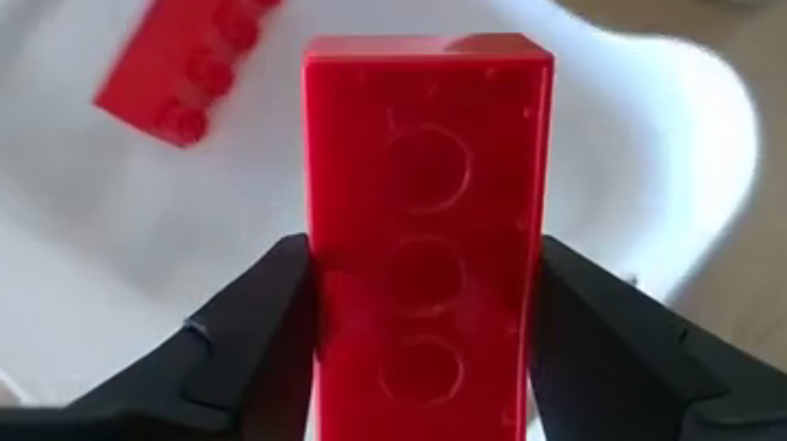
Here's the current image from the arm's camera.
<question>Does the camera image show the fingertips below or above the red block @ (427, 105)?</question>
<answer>below</answer>
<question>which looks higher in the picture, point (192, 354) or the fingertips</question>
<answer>the fingertips</answer>
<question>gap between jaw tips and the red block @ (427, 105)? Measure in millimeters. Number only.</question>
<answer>32</answer>
